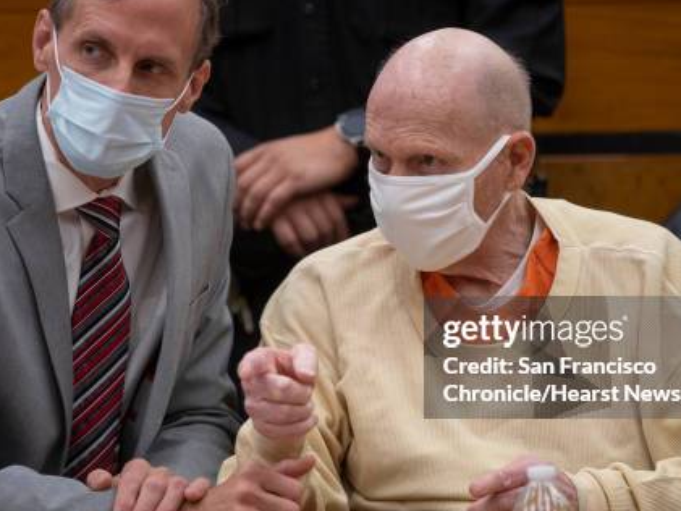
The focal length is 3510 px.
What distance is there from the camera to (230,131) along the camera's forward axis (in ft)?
22.7

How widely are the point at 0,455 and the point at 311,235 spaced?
144 centimetres

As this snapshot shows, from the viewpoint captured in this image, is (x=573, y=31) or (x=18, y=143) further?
(x=573, y=31)

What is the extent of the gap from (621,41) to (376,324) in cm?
302

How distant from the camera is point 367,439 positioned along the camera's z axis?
5255mm

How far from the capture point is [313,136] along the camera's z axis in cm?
665

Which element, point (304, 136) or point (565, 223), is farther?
point (304, 136)

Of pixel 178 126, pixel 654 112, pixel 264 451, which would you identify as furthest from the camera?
pixel 654 112

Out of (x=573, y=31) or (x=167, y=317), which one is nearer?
(x=167, y=317)

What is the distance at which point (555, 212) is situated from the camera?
222 inches

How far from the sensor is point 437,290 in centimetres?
552

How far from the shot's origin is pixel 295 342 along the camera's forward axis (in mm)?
5414

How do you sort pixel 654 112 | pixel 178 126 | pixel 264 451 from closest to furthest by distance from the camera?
pixel 264 451, pixel 178 126, pixel 654 112

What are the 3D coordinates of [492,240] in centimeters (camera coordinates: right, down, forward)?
(24, -2, 556)

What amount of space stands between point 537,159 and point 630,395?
241 centimetres

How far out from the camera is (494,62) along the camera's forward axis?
17.8ft

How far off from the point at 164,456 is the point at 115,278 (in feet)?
0.97

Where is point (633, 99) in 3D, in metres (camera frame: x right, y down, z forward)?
(0.69, -0.37, 8.32)

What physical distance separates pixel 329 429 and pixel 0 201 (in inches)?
23.5

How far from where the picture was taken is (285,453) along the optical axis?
490cm

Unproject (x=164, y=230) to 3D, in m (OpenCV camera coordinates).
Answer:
(-0.28, -0.04, 5.50)

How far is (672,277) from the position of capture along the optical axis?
18.1 ft

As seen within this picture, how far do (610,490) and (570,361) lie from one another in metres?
0.55
